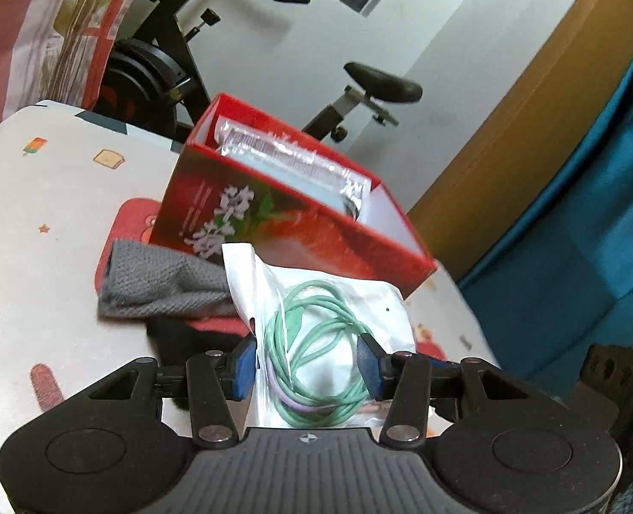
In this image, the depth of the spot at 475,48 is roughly 78 cm.
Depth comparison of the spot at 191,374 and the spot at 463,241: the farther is the spot at 463,241.
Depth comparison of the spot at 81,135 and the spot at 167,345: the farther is the spot at 81,135.
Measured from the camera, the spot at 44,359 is 16 cm away.
